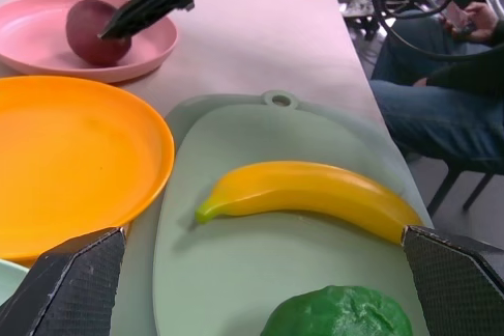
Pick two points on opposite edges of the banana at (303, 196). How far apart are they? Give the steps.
Actual size: about 13.7 cm
Opposite edges: (213, 187), (413, 209)
Size in the image = sqrt((413 - 213)^2 + (209 - 187)^2) = 201 px
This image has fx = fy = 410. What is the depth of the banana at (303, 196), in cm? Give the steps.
Depth = focal length * actual size / size in the image = 410 * 13.7 / 201 = 27.9 cm
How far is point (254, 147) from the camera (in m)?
0.337
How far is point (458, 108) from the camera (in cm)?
87.9
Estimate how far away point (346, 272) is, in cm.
25.6
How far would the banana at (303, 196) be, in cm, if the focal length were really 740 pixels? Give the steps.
Depth = focal length * actual size / size in the image = 740 * 13.7 / 201 = 50.4 cm
